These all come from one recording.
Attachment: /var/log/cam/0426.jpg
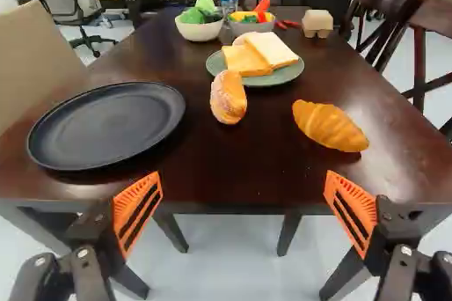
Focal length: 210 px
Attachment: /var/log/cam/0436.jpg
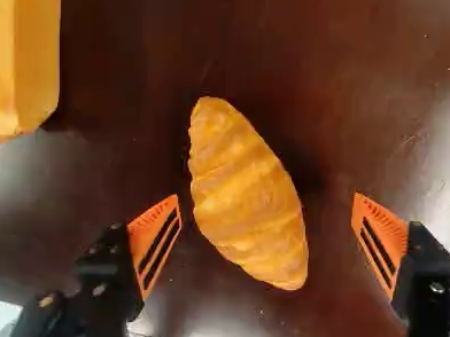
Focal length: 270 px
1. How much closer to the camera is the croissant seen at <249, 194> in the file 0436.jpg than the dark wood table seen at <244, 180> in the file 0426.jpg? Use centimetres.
13.5 centimeters
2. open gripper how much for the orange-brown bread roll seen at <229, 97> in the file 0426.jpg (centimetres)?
Approximately 6.5 centimeters
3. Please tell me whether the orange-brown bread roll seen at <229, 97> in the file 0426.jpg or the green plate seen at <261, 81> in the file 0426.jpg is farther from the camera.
The green plate
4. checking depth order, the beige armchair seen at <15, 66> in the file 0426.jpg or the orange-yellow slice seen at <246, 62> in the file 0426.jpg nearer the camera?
The orange-yellow slice
